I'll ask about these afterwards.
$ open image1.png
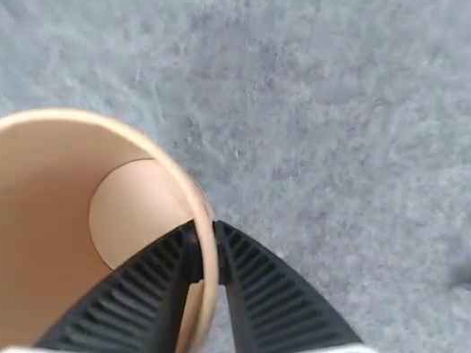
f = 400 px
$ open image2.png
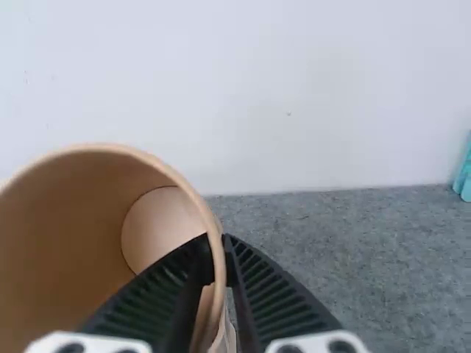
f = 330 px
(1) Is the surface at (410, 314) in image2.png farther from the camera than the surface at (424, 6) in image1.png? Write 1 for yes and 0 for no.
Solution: 1
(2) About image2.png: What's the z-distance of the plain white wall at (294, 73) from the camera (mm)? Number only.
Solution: 348
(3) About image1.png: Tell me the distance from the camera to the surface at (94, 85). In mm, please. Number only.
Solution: 221
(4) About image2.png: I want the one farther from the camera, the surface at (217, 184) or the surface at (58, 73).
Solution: surface at (217, 184)
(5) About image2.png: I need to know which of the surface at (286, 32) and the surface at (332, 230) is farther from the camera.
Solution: surface at (332, 230)
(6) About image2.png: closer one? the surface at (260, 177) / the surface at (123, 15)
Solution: surface at (123, 15)
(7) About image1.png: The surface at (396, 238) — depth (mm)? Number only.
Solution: 257
